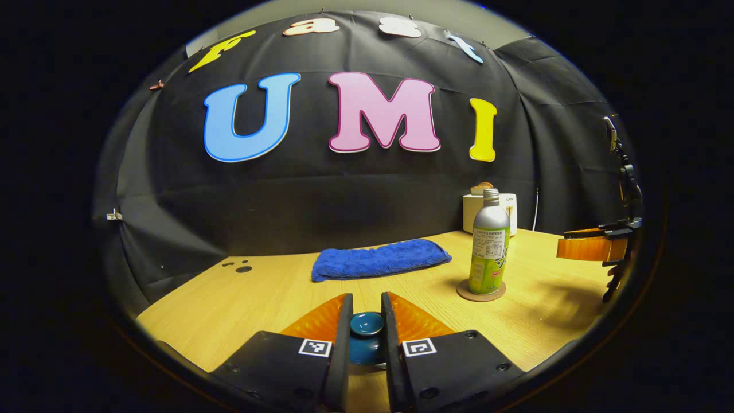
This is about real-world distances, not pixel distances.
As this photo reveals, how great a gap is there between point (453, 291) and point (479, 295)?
53 millimetres

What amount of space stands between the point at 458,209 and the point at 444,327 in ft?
2.18

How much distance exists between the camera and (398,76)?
1.478 ft

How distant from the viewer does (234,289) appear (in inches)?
12.39

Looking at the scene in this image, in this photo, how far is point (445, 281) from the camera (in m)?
0.33

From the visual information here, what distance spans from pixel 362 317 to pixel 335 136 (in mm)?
499

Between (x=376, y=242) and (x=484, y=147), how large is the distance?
0.60 meters

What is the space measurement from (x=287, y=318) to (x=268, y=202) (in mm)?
377

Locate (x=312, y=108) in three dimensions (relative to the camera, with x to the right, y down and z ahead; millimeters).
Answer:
(-150, -338, 435)

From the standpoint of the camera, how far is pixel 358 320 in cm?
10.3

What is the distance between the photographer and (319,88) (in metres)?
0.42

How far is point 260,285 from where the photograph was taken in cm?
35.8

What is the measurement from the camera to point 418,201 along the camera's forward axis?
1.979 feet

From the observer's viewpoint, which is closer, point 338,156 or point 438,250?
point 438,250

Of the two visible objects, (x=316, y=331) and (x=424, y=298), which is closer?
(x=316, y=331)

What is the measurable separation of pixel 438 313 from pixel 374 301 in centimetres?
11.8

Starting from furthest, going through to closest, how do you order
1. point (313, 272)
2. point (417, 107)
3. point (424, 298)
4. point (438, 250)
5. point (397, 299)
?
point (417, 107) > point (438, 250) > point (313, 272) > point (424, 298) > point (397, 299)

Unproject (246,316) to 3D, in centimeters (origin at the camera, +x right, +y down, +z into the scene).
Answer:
(-20.9, 21.2, 22.3)

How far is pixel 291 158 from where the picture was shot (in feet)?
1.54

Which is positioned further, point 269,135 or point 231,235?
point 231,235

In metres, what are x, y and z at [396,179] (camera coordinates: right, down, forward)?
(0.100, -0.113, 0.562)

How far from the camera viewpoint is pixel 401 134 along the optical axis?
515mm

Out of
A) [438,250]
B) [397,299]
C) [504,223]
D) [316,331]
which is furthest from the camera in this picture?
[438,250]
